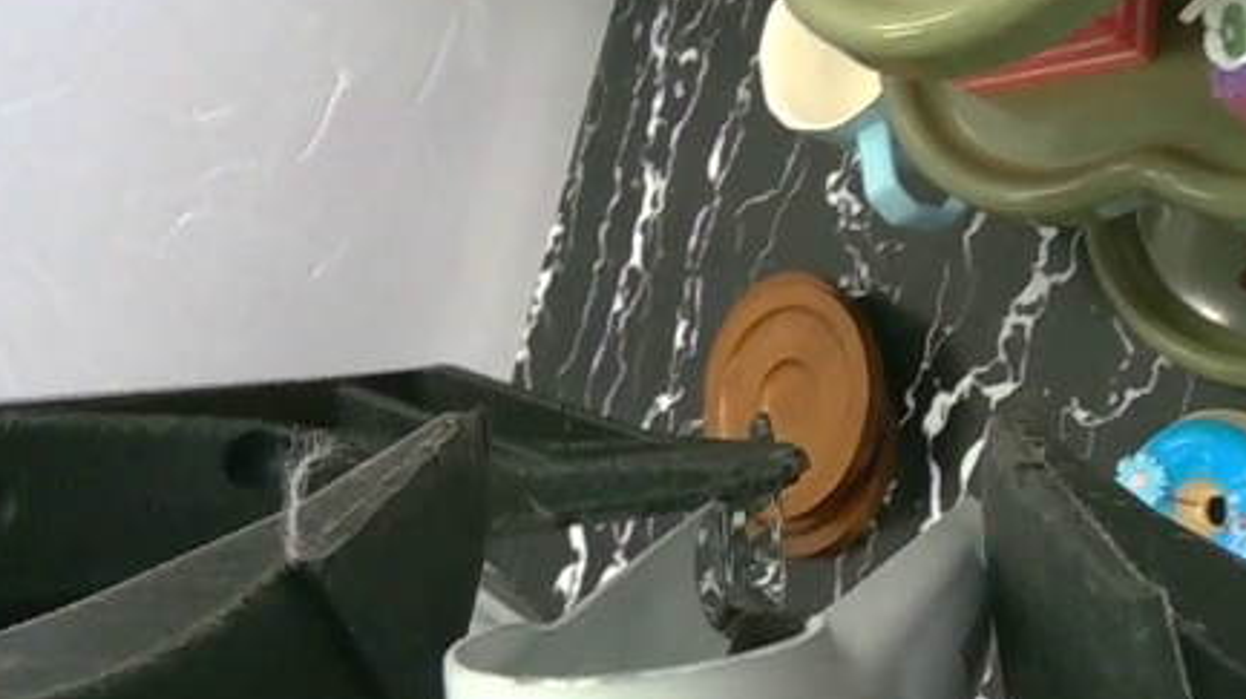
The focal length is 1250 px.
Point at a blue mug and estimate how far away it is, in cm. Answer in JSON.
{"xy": [821, 87], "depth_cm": 49.0}
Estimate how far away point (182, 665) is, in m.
0.08
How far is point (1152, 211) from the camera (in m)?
0.48
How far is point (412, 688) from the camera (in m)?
0.12
